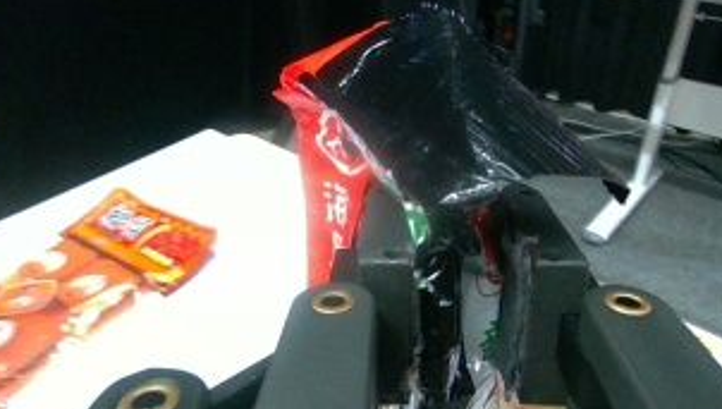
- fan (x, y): Not in frame
- the pouch @ column 431, row 127 depth estimate (centimetres): 8.8
- the surface at column 20, row 386 depth value (centimetres): 43.8
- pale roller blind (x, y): Not in view
